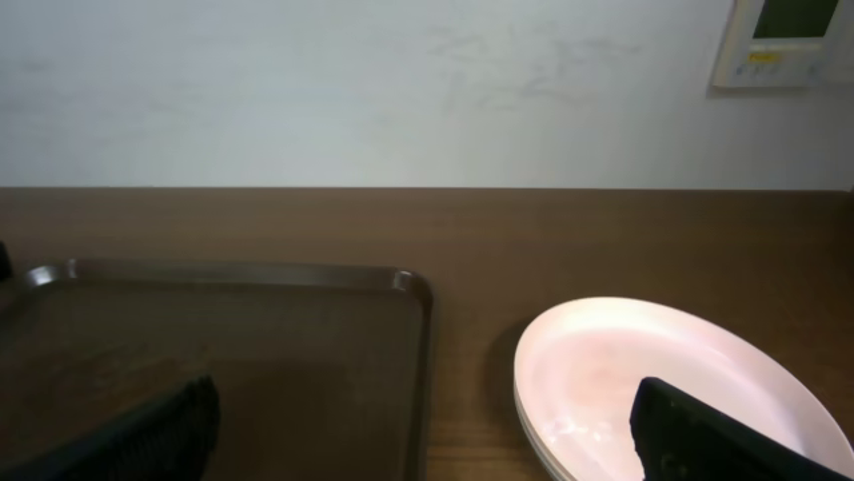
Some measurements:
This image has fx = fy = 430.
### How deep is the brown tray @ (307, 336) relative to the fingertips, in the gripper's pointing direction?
22 centimetres.

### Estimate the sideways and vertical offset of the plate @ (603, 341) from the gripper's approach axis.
Right by 14 centimetres and down by 14 centimetres.

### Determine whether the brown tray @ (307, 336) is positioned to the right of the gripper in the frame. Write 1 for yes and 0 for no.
0

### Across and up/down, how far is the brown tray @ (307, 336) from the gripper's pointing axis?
Left by 10 centimetres and down by 15 centimetres.

